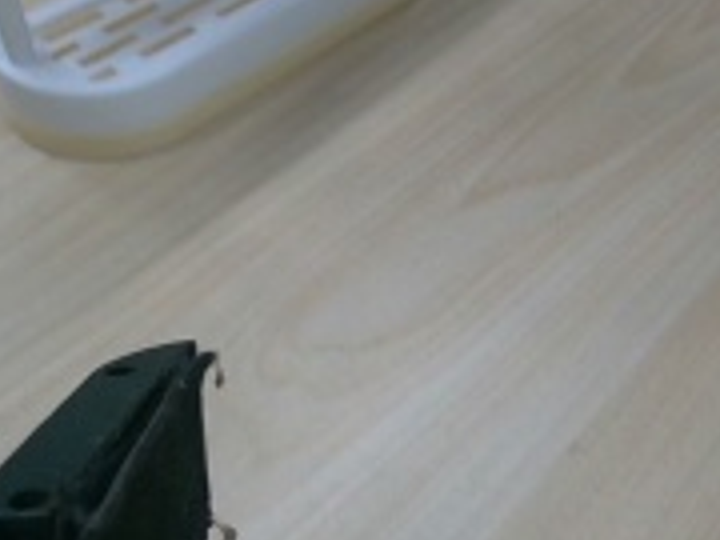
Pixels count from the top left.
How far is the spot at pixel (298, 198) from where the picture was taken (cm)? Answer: Its depth is about 25.7 cm.
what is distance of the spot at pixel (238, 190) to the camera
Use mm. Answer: About 257 mm.
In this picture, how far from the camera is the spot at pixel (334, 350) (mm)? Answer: I'd say 221 mm.
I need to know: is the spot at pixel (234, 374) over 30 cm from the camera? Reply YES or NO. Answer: NO.
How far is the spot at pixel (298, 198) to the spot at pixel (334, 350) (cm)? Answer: It comes to 5.6 cm.
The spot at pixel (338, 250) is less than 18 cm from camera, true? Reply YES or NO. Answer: NO.
